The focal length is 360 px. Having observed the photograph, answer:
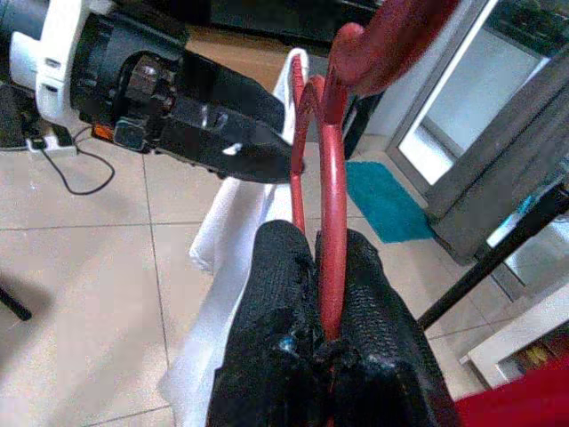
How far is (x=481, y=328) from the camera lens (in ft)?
3.814

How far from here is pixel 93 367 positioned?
31.33 inches

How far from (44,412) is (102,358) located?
0.134 meters

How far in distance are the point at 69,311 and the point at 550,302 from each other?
3.767 feet

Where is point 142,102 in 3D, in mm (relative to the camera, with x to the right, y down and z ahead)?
(-57, -43, 143)

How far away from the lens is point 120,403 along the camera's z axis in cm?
76.7

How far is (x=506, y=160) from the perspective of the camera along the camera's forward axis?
3.619 feet

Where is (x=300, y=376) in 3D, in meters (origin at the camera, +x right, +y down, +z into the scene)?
(0.002, 0.026, 0.056)

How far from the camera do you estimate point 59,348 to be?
2.634ft

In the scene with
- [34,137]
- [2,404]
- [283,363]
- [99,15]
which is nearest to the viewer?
[283,363]

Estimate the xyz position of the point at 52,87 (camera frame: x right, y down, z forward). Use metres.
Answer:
(-0.090, -0.048, 0.138)

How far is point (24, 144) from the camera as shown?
45.24 inches

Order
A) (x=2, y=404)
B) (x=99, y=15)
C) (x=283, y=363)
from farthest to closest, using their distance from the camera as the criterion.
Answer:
(x=2, y=404), (x=99, y=15), (x=283, y=363)

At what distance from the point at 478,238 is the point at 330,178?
1.346 m

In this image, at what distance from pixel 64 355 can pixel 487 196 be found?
1.267 m

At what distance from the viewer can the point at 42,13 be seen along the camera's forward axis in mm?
130

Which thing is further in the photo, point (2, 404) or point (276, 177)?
point (2, 404)

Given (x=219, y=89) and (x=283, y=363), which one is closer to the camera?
(x=283, y=363)

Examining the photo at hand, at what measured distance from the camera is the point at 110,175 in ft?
3.797

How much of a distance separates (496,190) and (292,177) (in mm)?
1197

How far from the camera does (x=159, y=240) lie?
1.030 m

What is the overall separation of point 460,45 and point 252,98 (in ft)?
5.259

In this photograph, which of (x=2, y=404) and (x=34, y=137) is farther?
(x=34, y=137)
